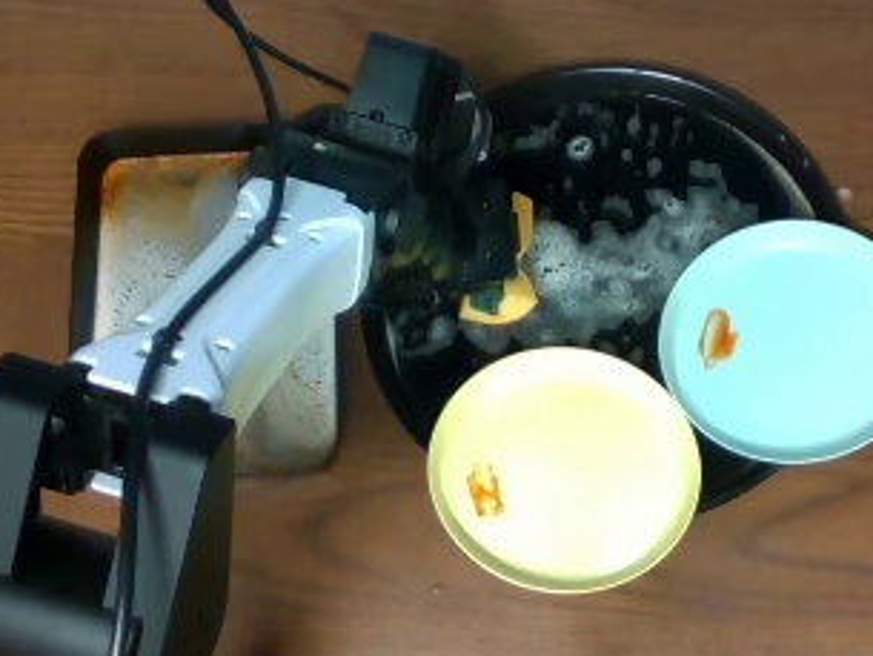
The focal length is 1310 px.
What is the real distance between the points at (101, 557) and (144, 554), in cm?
3.6
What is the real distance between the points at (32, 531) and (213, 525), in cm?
7.2
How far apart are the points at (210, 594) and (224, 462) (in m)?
0.062
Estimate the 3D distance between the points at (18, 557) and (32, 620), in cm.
2.5
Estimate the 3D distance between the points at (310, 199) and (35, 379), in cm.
17.9
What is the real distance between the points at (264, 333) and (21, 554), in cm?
12.8
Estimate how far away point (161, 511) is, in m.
0.463
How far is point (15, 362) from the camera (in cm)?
48.4
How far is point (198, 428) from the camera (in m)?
0.470
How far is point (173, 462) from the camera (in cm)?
46.1
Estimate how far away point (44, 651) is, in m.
0.476
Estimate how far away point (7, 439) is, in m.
0.469
